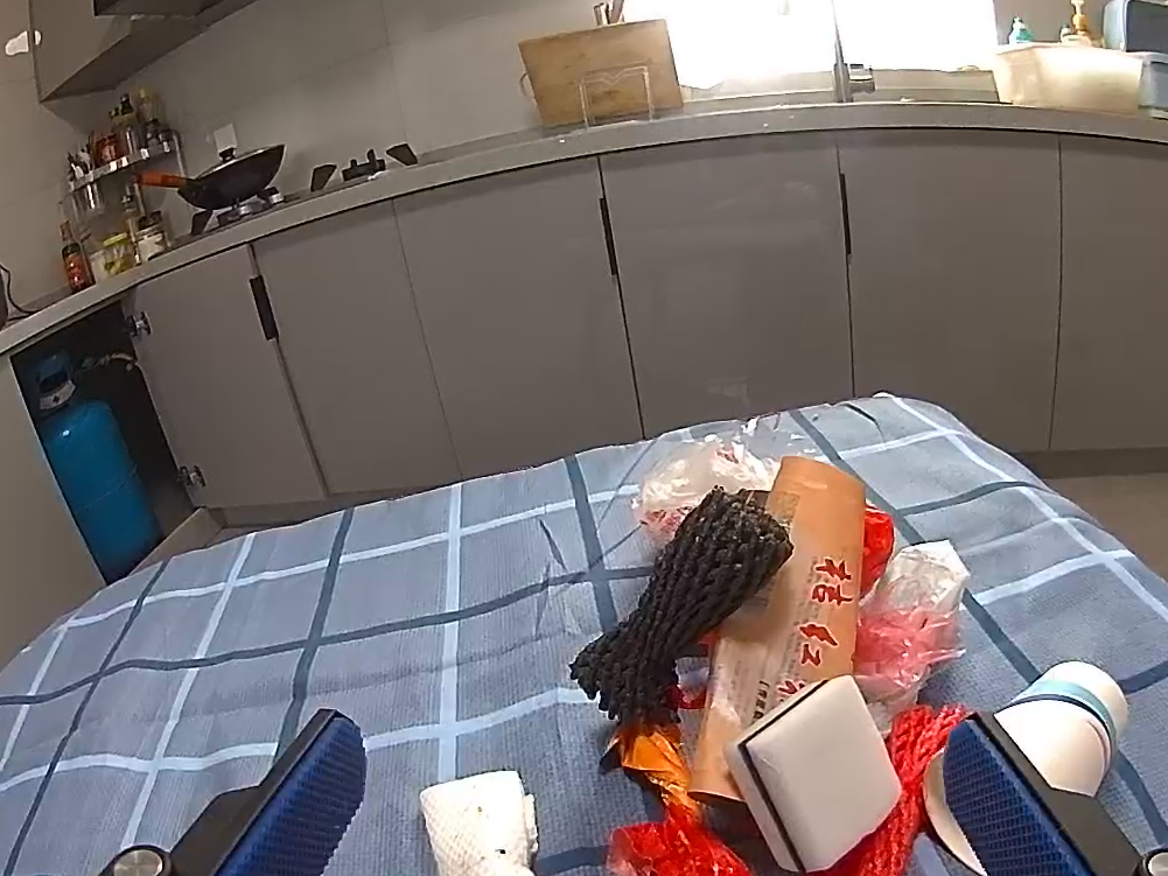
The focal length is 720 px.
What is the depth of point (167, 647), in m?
0.46
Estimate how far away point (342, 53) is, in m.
1.56
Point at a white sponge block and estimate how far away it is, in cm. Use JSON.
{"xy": [815, 775], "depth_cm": 23.5}
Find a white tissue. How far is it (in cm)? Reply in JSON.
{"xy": [484, 839], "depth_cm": 28.5}
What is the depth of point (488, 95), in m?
1.60
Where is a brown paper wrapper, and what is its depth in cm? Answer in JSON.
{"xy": [789, 638], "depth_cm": 29.8}
